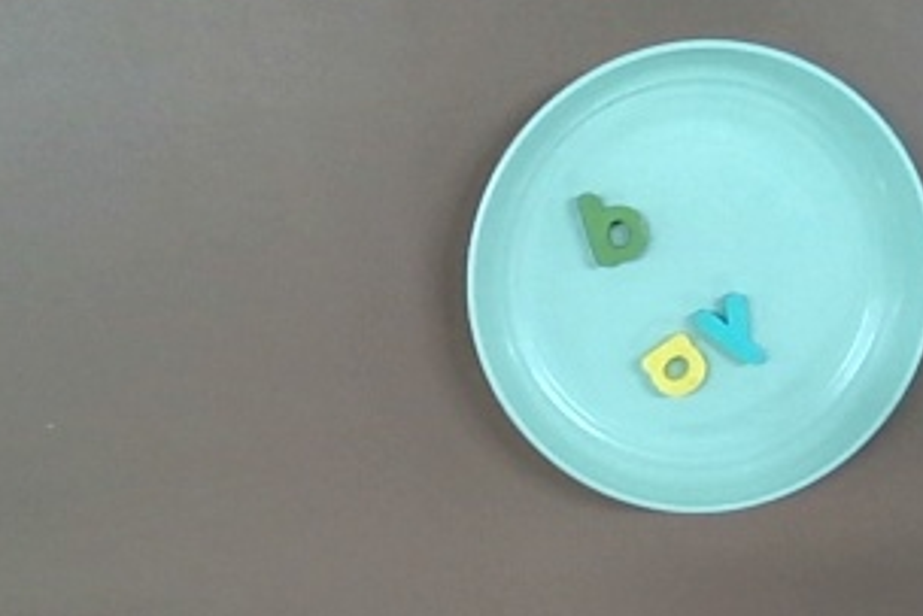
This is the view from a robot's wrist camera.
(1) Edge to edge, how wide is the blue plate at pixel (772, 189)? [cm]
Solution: 19.8 centimetres
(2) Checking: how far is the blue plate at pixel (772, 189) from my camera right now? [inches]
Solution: 19.8 inches
